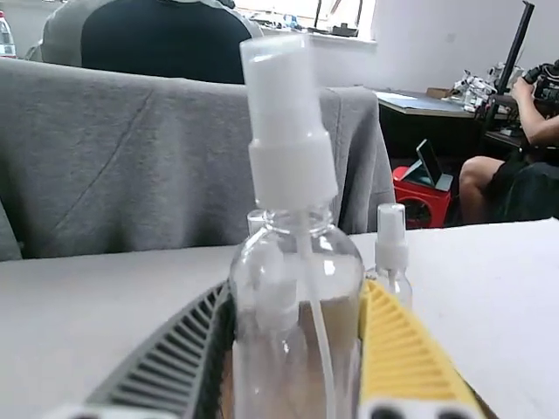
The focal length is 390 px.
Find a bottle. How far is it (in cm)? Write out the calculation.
Pixel: (390, 246)
Opposite edges: (375, 258), (408, 255)
Size in the image = √((408 − 375)² + (258 − 255)²) = 33 px
Physical size ≈ 2.2 cm
Distance = focal length × physical size ÷ size in the image = 390 × 2.2 ÷ 33 = 26.0 cm
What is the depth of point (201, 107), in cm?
41.4
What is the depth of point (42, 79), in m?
0.373
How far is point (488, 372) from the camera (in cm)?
33.2
